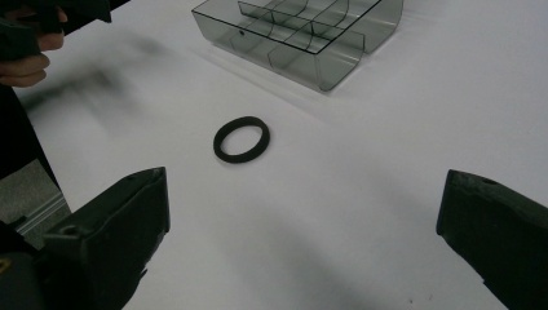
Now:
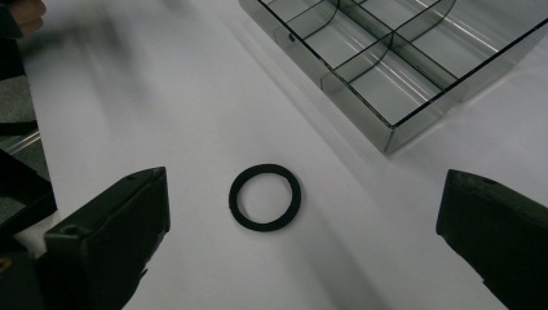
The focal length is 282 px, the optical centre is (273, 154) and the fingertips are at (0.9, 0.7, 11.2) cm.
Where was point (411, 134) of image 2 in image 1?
[338, 76]
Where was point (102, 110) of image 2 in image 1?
[101, 125]
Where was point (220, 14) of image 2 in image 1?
[189, 48]
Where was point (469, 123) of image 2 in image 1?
[380, 65]
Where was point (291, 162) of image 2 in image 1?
[258, 114]
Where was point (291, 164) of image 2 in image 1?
[258, 115]
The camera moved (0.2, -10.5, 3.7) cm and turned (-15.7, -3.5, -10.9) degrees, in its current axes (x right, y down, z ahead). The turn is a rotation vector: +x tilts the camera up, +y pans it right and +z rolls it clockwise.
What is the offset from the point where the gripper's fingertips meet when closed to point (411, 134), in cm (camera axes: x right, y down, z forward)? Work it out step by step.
Same point in image 1: (338, 76)
Lens distortion: small
Without the rotation = (338, 76) rotated by (15.7, 3.5, 10.9) degrees = (389, 0)
Parallax in y = 0 - 134 = -134 px
Pixels from centre = 0 - 154 = -154 px
Depth = (focal length * move down - pixels from centre * move ahead) / parallax = (282 * (-10.5) - (-154) * 3.7) / (-134) = (-2961 - (-569.8)) / (-134) = -2391.2 / (-134) = 17.8 cm
Right of the camera = (x - centre x) * depth / focal length = (411 - 273) * 17.8 / 282 = 8.7 cm
Down from the camera = (y - centre y) * depth / focal length = (134 - 154) * 17.8 / 282 = -1.3 cm
From the fingertips = (right, down, depth) - fingertips = (8.7, -1.3, 17.8) - (0.9, 0.7, 11.2) = (7.8, -2.0, 6.6) cm
Would closing now pinch that exact spot? no
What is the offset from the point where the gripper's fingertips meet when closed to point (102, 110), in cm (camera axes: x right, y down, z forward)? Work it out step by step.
Same point in image 1: (101, 125)
Lens distortion: small
Without the rotation = (101, 125) rotated by (15.7, 3.5, 10.9) degrees = (127, 12)
Parallax in y = 12 - 110 = -98 px
Pixels from centre = 12 - 154 = -142 px
Depth = (focal length * move down - pixels from centre * move ahead) / parallax = (282 * (-10.5) - (-142) * 3.7) / (-98) = (-2961 - (-525.4)) / (-98) = -2435.6 / (-98) = 24.9 cm
Right of the camera ≈ -15.2 cm
Down from the camera ≈ -4.0 cm
From the fingertips = (right, down, depth) - fingertips = (-15.2, -4.0, 24.9) - (0.9, 0.7, 11.2) = (-16.1, -4.7, 13.7) cm
Would closing now pinch that exact spot? no
